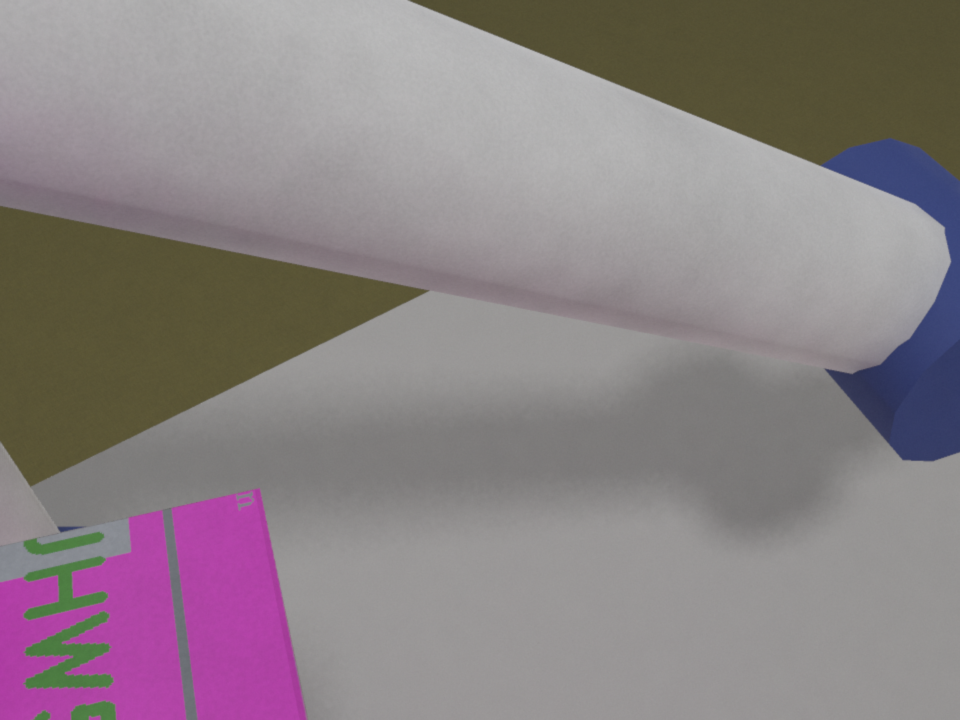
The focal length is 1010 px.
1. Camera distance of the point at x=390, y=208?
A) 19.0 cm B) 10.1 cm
A
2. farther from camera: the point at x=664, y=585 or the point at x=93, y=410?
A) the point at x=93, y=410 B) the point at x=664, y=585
A
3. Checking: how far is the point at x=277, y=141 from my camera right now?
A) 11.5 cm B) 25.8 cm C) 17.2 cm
C
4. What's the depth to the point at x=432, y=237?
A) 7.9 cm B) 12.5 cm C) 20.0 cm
C
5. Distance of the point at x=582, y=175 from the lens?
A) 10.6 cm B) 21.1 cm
B
